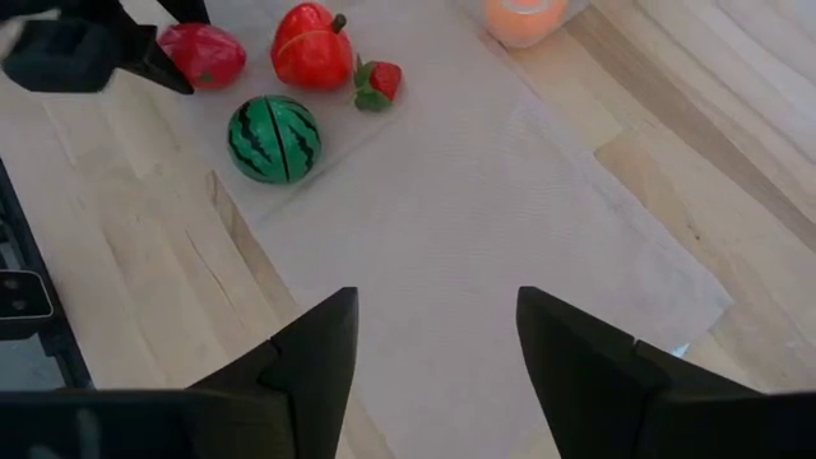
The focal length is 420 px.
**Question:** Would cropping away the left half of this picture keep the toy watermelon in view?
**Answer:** No

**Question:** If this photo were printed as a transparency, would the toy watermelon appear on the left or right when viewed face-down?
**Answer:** Right

